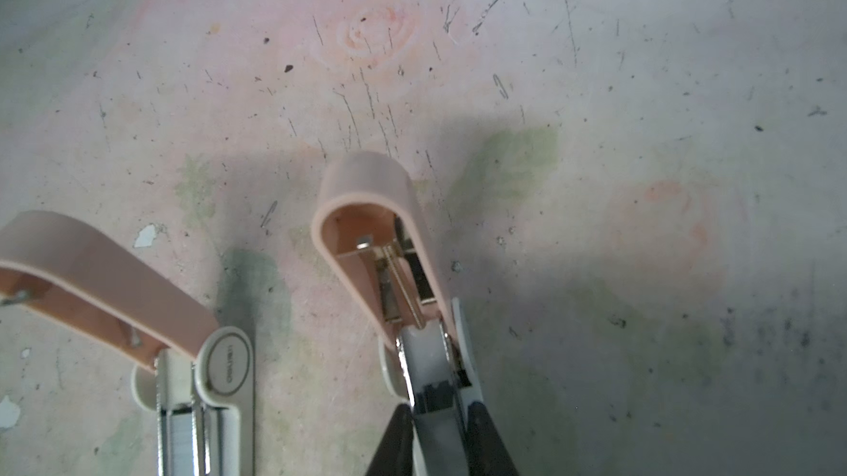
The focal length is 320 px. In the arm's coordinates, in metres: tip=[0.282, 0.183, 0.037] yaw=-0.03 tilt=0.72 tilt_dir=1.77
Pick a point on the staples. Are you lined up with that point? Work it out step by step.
Staples: pixel (441, 462)
Going straight down, the gripper lands at: (432, 420)
Error right in the image: about 0.004 m
Error up in the image: about -0.007 m
Image right, in the arm's axes = (cos(yaw), sin(yaw)) = (cos(-0.03), sin(-0.03)) = (1.000, -0.030)
Image up, in the arm's axes = (-sin(yaw), cos(yaw)) = (0.030, 1.000)
Move = error right * image right + error up * image up = 0.004 * (1.000, -0.030) + (-0.007) * (0.030, 1.000) = (0.004, -0.007) m
New position = tip + move = (0.282, 0.183) + (0.004, -0.007) = (0.286, 0.176) m
Distance to move = sqrt(0.004^2 + (-0.007)^2) = 0.008 m
Lined up (within 0.02 m)? 0.008 < 0.02, so yes
